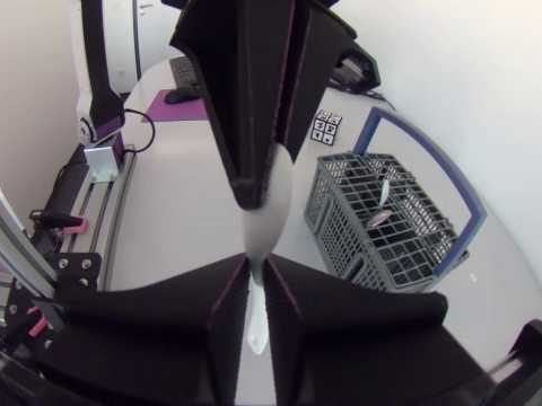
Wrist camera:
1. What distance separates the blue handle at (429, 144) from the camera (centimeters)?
From where the picture was taken, the blue handle at (429, 144) is about 23.2 centimeters away.
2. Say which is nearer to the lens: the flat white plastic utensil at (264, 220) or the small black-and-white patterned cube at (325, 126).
Of the small black-and-white patterned cube at (325, 126) and the flat white plastic utensil at (264, 220), the one nearer the lens is the flat white plastic utensil.
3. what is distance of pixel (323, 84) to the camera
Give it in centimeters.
Pixel (323, 84) is at a depth of 8.9 centimeters.
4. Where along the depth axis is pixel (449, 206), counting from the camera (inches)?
In this image, the depth of pixel (449, 206) is roughly 20.0 inches.
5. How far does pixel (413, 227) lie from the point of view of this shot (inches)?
The range from the camera to pixel (413, 227) is 11.0 inches.
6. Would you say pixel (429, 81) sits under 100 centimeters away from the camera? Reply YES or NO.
YES.
